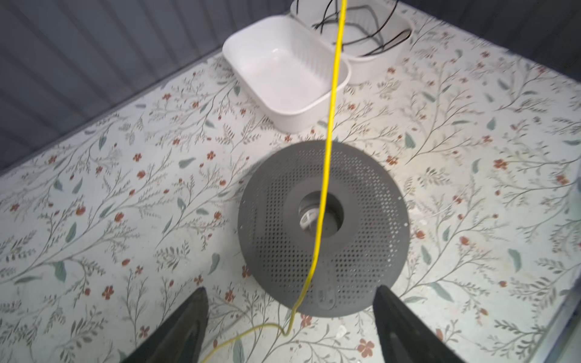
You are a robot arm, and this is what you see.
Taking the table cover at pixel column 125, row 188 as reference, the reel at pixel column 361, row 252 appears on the right side in the photo.
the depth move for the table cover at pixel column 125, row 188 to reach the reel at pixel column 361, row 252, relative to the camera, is closer
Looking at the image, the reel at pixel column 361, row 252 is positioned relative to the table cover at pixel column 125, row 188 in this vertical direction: down.
